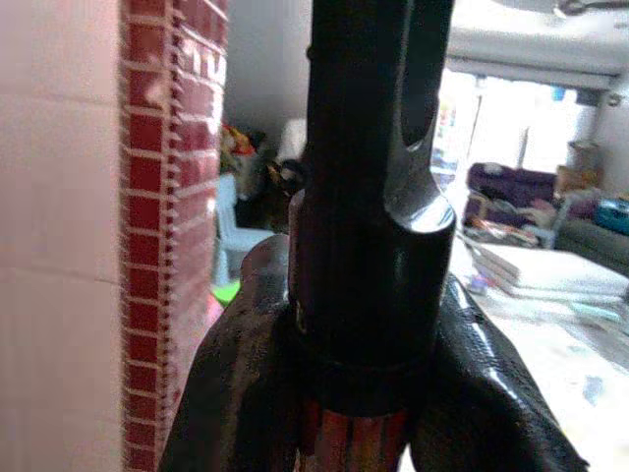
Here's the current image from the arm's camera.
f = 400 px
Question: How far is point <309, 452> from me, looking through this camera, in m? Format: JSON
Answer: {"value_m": 0.071}

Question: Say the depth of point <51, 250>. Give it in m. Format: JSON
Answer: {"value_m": 0.583}

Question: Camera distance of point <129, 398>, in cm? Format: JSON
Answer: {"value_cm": 62.6}

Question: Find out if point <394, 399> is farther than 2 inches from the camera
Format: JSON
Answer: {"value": true}

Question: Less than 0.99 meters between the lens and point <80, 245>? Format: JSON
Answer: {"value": true}

